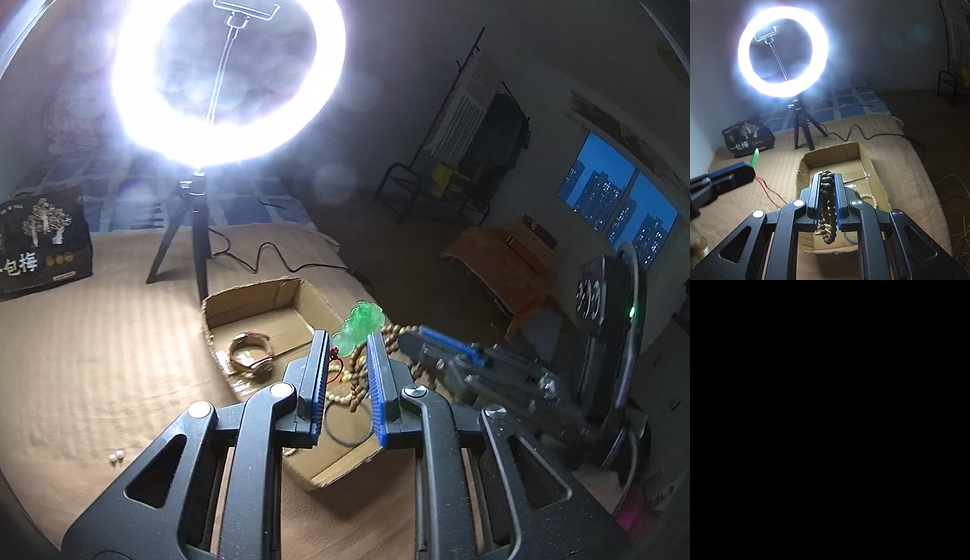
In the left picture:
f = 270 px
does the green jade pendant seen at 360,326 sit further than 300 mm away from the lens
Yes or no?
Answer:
no
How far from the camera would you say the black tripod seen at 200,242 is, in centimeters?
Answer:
Roughly 32.0 cm from the viewpoint.
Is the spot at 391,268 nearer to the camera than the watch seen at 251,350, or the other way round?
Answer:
The watch seen at 251,350 is closer.
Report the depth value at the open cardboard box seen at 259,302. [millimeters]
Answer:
378 mm from the camera.
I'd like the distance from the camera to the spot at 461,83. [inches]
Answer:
Its depth is about 54.3 in.
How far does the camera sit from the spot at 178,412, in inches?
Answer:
Around 9.0 in.
